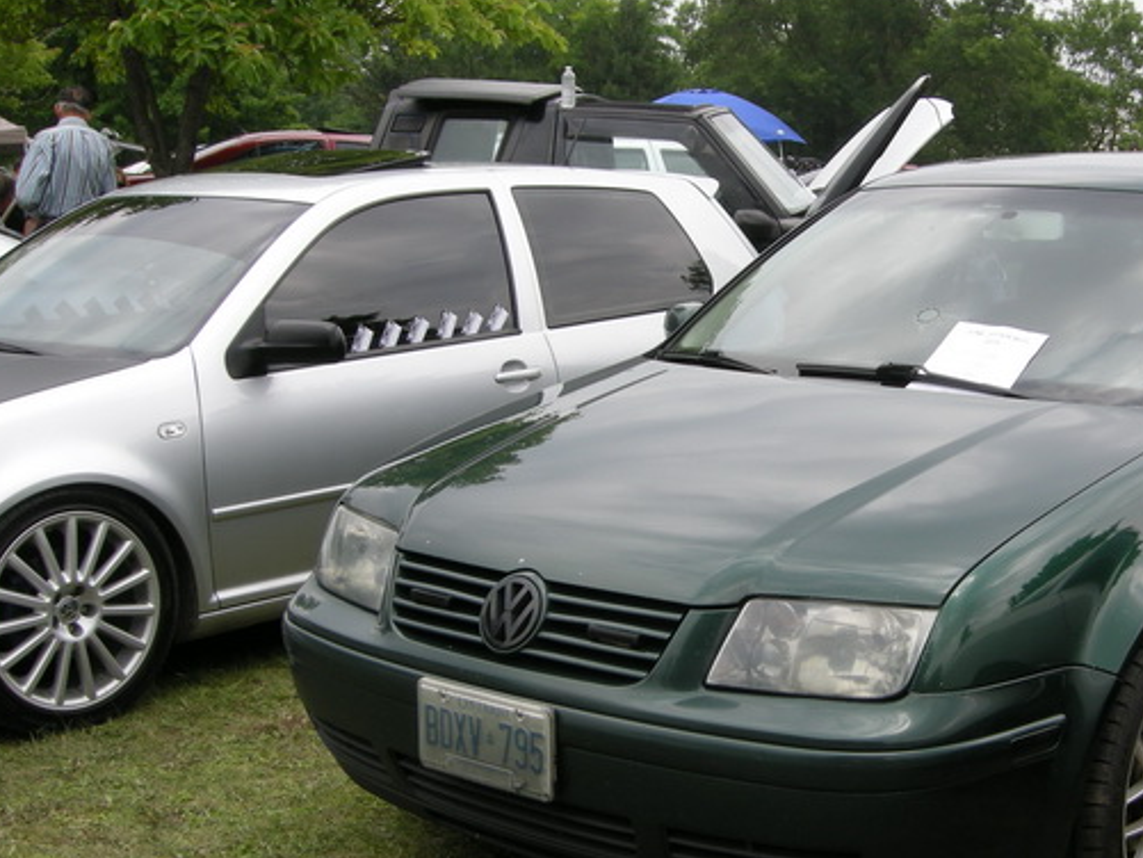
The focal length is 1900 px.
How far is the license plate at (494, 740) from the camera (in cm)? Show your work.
Endpoints: (416, 722), (555, 756)
Real size ≈ 23.2 cm
Size in the image = √((555 - 416)² + (756 - 722)²) = 143 px
Distance = focal length × real size / size in the image = 1900 × 23.2 / 143 = 308.3 cm
